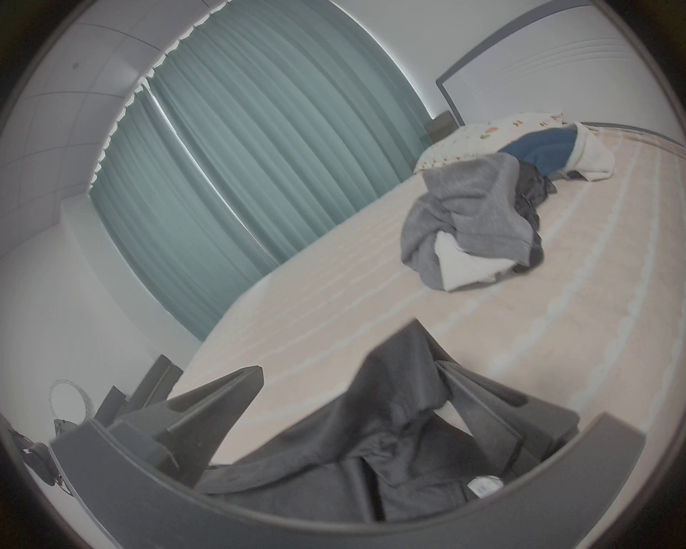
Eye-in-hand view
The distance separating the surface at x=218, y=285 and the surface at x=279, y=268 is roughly 0.937 m.
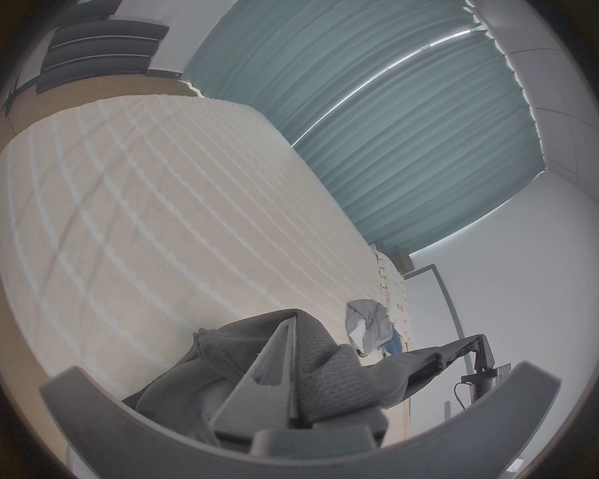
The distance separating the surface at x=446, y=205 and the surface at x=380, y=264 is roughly 0.950 m.
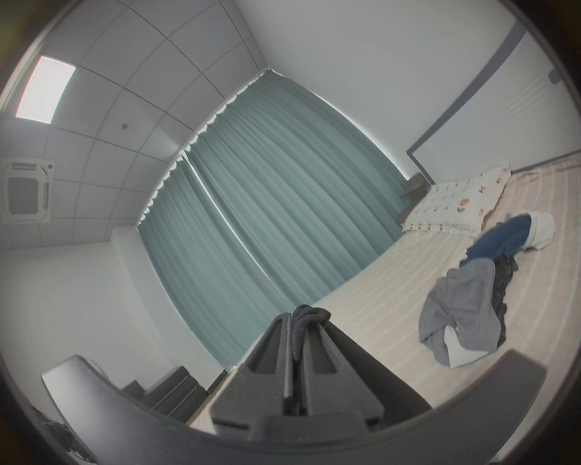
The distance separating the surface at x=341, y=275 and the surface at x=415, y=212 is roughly 0.849 m.
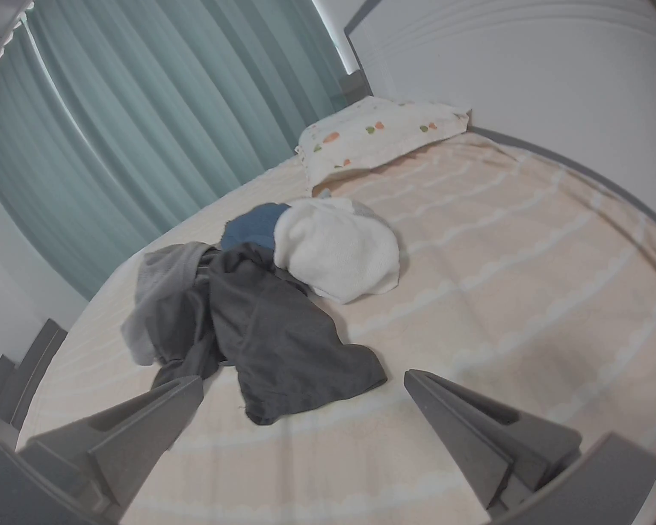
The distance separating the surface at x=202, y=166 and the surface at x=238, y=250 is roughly 1.339 m.
